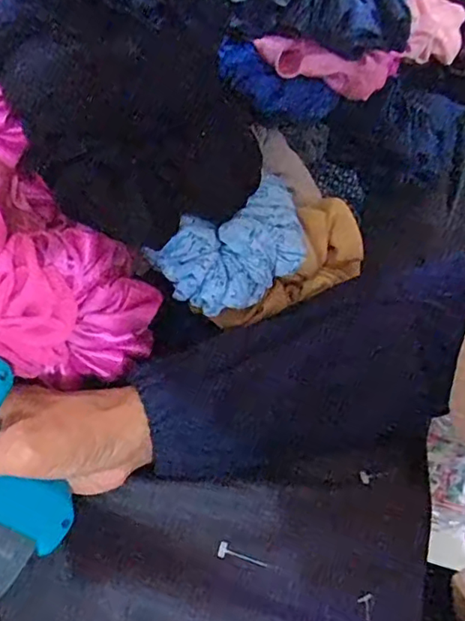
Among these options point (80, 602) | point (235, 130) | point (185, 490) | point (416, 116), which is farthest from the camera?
point (416, 116)

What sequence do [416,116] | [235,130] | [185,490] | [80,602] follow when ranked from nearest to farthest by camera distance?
[80,602] < [185,490] < [235,130] < [416,116]

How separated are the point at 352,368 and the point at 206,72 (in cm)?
20.9

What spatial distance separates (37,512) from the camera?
296 mm

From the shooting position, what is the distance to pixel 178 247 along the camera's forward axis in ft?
1.112

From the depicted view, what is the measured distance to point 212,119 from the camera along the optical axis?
36.4cm

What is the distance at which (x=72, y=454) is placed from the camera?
271 millimetres

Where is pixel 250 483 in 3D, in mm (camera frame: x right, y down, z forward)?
(10, 102, 340)

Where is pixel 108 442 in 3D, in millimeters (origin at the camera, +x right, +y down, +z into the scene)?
(-63, 67, 289)

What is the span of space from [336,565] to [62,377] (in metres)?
0.189

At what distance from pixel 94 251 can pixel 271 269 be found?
0.103m

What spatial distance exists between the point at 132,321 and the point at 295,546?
15.7 centimetres

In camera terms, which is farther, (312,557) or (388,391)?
(388,391)

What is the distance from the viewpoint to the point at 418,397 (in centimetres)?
38.0

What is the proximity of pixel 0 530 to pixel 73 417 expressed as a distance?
0.234 feet

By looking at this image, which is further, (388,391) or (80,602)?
(388,391)

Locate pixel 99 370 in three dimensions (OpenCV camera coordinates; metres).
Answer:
(-0.080, 0.036, 0.339)

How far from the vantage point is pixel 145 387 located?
352 millimetres

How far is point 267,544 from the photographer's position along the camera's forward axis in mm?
324

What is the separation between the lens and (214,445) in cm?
34.8

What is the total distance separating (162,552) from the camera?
1.030 feet

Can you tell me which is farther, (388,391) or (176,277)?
(388,391)
